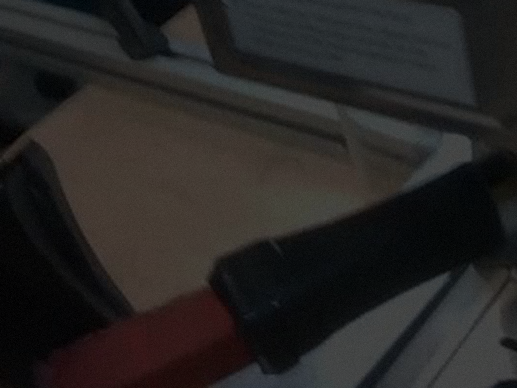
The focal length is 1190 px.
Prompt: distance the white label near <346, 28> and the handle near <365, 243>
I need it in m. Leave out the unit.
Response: 0.106

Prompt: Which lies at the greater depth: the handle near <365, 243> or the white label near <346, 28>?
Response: handle

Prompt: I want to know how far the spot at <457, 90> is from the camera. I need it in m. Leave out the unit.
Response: 0.258

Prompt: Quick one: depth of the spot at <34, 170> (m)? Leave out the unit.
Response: 0.316

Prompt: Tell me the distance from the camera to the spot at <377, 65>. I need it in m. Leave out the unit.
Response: 0.270

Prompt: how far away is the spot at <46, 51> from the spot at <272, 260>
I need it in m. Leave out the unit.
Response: 0.468

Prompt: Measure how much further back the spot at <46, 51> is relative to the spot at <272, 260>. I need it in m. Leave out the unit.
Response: 0.433

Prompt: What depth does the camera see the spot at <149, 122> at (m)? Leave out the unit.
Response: 0.718

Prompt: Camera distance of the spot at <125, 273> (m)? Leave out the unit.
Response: 0.617

